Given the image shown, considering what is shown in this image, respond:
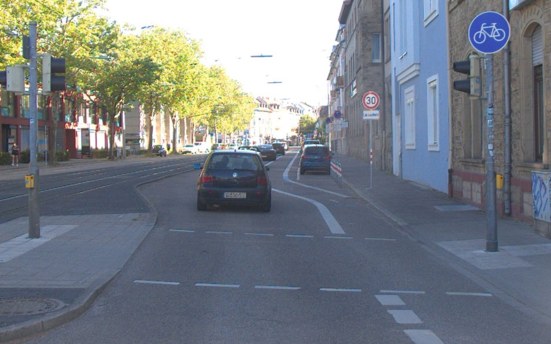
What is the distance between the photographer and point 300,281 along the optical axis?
8166 mm

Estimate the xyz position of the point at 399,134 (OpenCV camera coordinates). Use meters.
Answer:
(5.58, -1.63, 31.12)

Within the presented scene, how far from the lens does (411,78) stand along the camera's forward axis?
2605cm

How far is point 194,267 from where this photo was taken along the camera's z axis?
902 centimetres

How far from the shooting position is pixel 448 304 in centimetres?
704

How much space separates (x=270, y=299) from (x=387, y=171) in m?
27.8

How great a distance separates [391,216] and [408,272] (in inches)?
260

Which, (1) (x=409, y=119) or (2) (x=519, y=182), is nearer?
(2) (x=519, y=182)

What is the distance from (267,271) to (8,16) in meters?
32.1

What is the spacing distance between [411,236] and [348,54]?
54.6 meters

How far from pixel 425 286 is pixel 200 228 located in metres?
5.92

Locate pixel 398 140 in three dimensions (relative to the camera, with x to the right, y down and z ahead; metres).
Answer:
(5.55, -1.34, 31.22)

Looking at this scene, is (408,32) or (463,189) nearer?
(463,189)

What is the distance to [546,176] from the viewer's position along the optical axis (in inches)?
440

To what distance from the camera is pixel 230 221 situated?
46.4 feet

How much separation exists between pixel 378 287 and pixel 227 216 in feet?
24.4

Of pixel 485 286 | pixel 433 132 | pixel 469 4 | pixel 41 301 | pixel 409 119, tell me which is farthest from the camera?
pixel 409 119

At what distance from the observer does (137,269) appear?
28.9 ft

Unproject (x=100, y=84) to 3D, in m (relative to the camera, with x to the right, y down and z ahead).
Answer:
(-16.56, -7.92, 65.67)

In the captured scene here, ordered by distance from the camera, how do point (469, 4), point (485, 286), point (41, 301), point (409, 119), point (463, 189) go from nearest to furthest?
point (41, 301)
point (485, 286)
point (469, 4)
point (463, 189)
point (409, 119)

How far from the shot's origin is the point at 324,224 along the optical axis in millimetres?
13847

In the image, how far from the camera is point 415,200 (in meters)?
18.7

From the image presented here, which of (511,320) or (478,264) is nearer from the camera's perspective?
(511,320)
